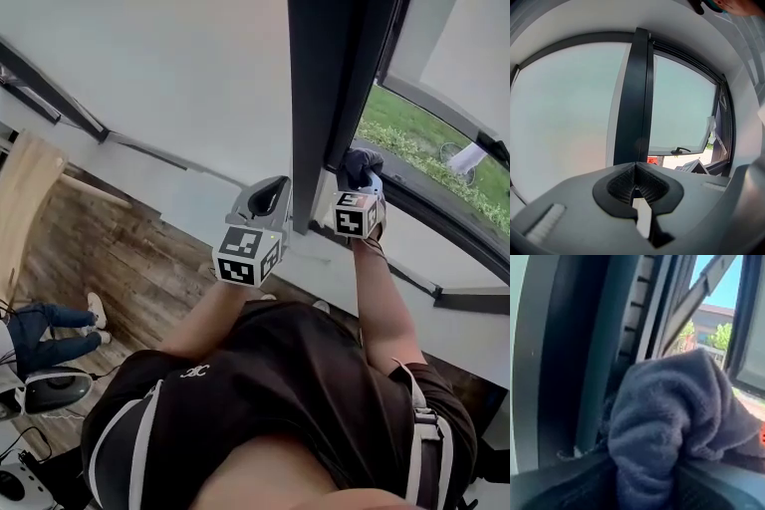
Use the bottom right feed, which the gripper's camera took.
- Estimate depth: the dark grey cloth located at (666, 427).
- About 3.3 inches.
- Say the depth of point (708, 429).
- About 3.5 inches.
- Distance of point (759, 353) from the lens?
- About 12.3 inches.
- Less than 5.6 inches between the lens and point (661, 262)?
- Yes.
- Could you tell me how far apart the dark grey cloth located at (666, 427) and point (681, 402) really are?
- About 0.6 inches.
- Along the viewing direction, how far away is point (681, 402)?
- About 3.5 inches.
